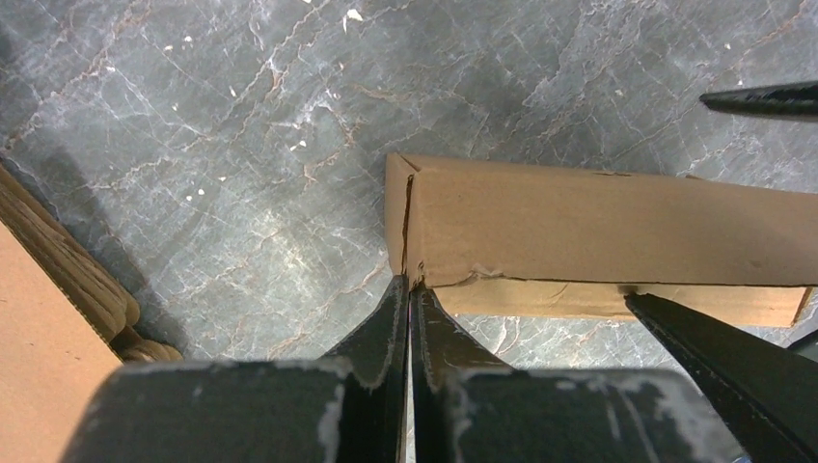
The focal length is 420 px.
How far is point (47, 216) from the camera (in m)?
0.209
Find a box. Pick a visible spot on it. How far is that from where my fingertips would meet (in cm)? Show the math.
Where the fingertips would meet: at (410, 285), depth ~ 14.9 cm
Box: at (530, 240), depth ~ 13.2 cm
Forward = object depth - fingertip depth = 13.2 - 14.9 = -1.7 cm
Right of the fingertips ~ 3.8 cm
Down from the fingertips ~ -1.6 cm
Straight-line distance = sqrt(forward**2 + right**2 + down**2) = sqrt((-1.7)**2 + 3.8**2 + (-1.6)**2) = 4.5 cm
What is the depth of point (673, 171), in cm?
26.0
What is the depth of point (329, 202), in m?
0.235
